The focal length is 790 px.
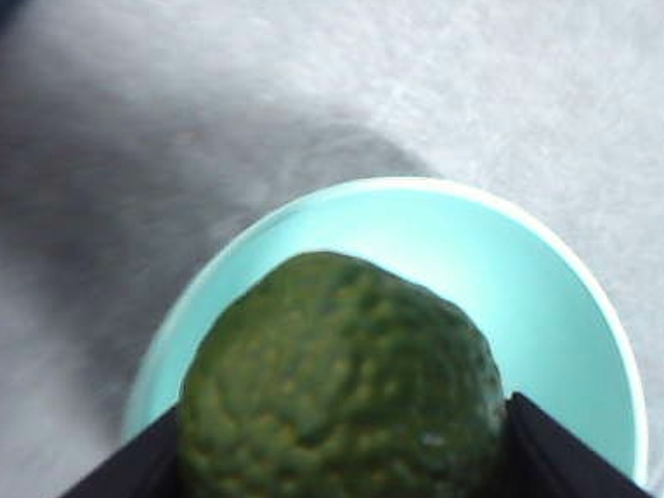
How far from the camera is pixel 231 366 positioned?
0.099 m

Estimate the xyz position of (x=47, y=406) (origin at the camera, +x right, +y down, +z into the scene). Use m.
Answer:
(-0.076, 0.042, 0.215)

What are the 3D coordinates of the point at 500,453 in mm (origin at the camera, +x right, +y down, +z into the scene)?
(22, 26, 102)

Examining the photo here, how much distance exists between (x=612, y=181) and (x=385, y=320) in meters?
0.181

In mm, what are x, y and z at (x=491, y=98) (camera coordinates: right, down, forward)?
(51, -48, 247)

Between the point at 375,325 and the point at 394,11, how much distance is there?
167 mm

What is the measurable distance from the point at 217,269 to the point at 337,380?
116 millimetres

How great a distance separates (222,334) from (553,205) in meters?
0.169

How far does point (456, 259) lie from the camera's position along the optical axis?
214mm

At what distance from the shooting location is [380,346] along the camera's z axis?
96mm

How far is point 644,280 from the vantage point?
0.839ft

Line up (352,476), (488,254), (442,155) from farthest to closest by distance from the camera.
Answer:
(442,155) → (488,254) → (352,476)

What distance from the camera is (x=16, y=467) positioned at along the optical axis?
0.212 metres

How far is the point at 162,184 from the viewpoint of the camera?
0.733ft

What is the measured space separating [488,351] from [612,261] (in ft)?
0.522

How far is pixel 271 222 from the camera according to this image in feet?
0.654

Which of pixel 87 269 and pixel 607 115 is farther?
pixel 607 115

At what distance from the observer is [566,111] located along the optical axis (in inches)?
9.94

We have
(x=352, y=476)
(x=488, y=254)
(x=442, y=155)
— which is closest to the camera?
(x=352, y=476)

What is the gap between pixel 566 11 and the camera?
25.5cm

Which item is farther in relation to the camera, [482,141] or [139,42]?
[482,141]

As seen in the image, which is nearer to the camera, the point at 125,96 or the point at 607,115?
the point at 125,96
